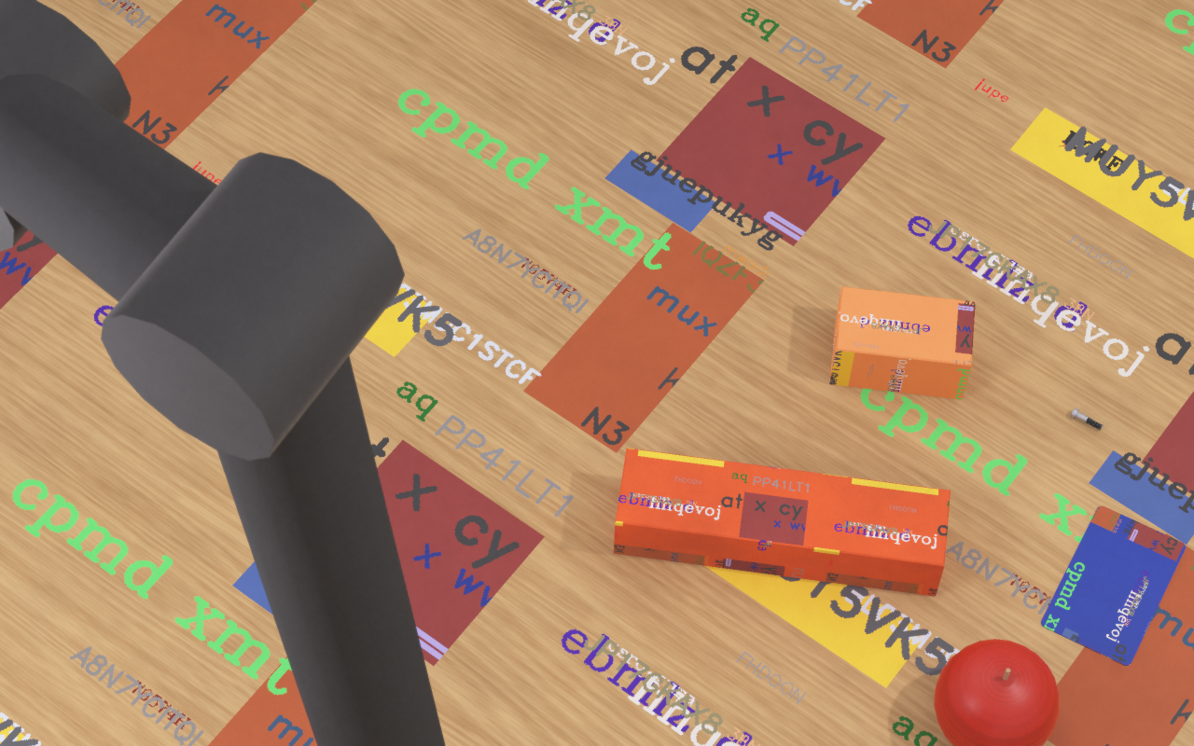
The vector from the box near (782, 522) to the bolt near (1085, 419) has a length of 0.20 m.
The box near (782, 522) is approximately 0.06 m in width.
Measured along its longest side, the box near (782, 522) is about 0.18 m.
